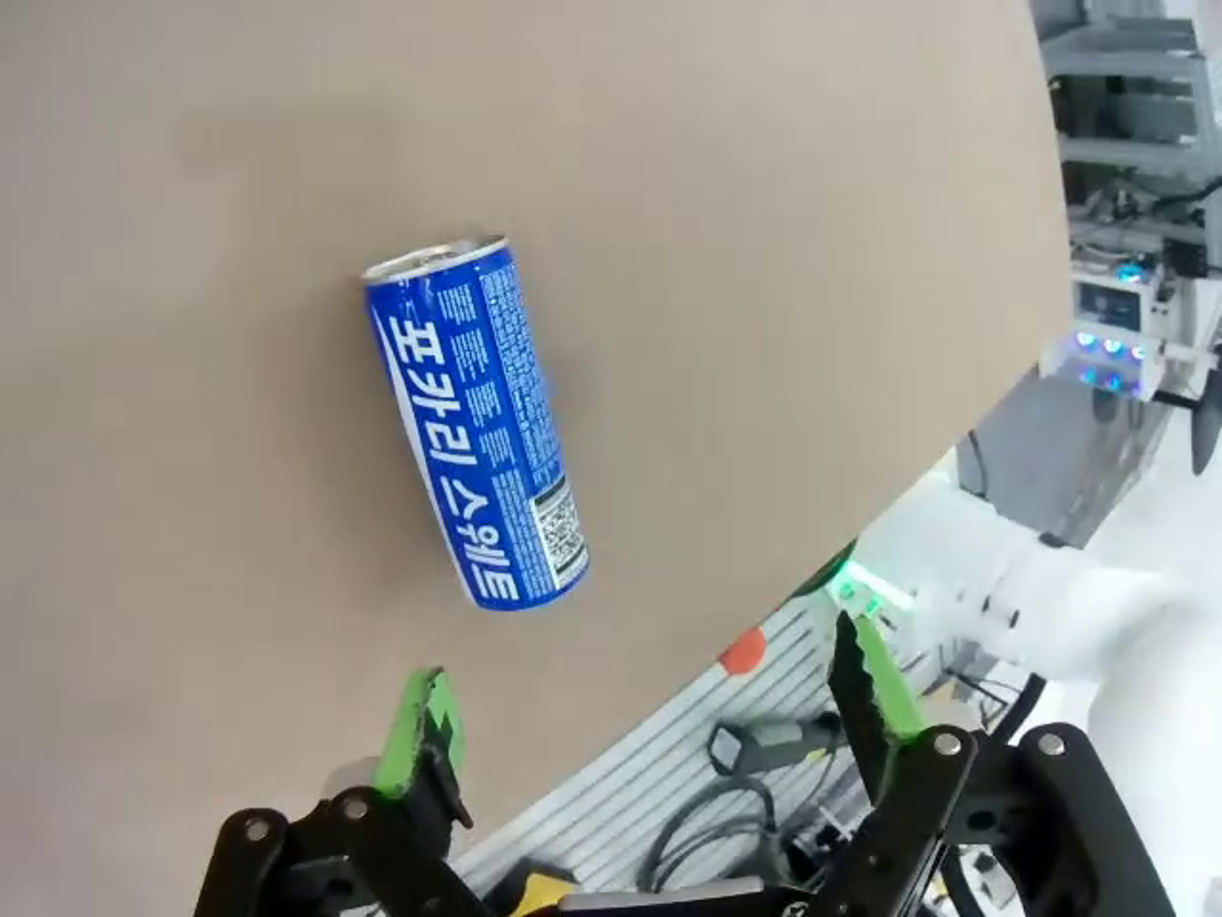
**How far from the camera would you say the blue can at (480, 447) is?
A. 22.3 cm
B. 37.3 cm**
A.

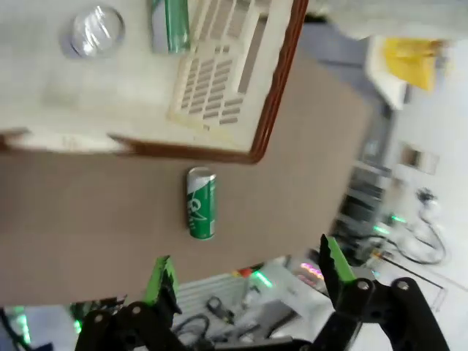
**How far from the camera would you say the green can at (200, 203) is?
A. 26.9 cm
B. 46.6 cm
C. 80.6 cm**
B.

